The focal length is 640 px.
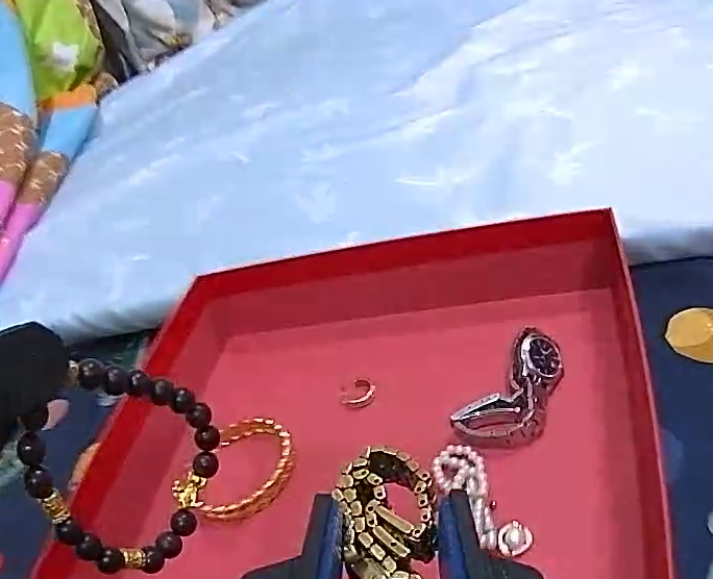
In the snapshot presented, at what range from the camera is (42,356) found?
135mm

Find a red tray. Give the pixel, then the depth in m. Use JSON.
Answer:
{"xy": [655, 492], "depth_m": 0.186}

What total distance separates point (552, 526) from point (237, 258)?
0.856ft

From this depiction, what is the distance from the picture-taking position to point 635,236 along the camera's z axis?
1.030 feet

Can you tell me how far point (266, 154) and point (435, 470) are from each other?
34.2 centimetres

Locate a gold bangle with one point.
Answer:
[255, 471]

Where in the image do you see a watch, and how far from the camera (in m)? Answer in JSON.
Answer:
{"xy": [519, 387], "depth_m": 0.281}

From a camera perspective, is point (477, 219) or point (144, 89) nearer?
point (477, 219)

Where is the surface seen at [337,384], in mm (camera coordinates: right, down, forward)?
(-10, 50, 336)

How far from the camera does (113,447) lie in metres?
0.29

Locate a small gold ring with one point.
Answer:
[358, 393]

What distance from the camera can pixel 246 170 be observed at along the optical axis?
0.52m

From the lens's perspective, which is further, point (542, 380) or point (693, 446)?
point (542, 380)

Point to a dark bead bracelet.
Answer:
[123,466]

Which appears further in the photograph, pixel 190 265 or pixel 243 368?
pixel 190 265

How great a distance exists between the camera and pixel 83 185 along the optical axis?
0.64 metres

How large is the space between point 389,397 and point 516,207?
13.1 cm

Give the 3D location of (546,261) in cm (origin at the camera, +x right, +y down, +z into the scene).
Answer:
(9.8, -1.5, 32.5)

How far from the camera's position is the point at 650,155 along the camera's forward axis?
0.36m

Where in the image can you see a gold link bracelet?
(389, 544)

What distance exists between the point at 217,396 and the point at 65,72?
0.76m

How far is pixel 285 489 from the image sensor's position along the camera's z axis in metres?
0.29

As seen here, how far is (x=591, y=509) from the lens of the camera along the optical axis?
230 mm
